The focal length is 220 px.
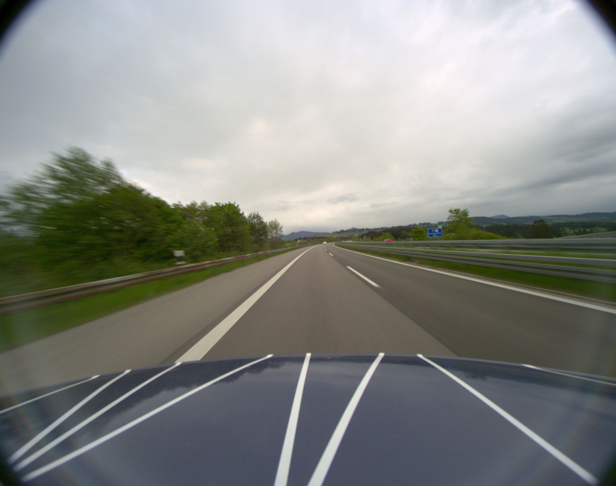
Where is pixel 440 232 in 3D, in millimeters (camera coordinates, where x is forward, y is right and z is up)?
(51206, 31023, 3058)

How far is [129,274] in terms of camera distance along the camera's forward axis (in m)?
13.1

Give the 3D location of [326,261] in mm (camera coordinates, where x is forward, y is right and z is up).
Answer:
(18148, 1475, -1387)

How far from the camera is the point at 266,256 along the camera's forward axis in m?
23.8

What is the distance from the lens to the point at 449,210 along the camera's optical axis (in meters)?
58.4

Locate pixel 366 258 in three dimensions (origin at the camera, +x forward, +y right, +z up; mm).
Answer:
(21341, 5693, -1270)

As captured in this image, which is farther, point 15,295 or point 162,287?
point 15,295

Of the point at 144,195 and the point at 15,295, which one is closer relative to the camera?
the point at 15,295

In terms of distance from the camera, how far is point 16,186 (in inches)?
457

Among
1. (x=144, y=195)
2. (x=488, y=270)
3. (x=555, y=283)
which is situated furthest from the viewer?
(x=144, y=195)

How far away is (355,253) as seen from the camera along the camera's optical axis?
30138 mm

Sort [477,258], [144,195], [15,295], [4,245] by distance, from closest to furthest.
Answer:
[477,258], [15,295], [4,245], [144,195]

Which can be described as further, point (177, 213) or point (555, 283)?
point (177, 213)

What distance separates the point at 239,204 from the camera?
36.0m

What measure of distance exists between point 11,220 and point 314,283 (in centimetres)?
1750

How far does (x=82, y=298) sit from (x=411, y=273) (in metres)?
12.0

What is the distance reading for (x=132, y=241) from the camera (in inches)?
741

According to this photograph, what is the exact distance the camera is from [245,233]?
34.5 meters

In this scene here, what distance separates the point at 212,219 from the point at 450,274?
2490 cm

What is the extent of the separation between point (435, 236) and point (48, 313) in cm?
5869

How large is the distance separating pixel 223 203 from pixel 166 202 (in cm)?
1446

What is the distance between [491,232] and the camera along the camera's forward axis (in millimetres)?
42844

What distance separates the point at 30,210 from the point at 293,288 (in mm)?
14791
